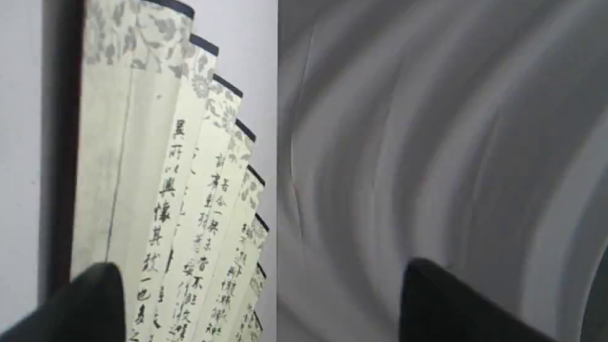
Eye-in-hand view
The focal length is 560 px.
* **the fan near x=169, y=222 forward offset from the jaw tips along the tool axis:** 12.7 centimetres
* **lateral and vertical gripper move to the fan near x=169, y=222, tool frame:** 4.0 centimetres to the left, 4.1 centimetres down
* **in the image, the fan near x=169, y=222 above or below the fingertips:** above
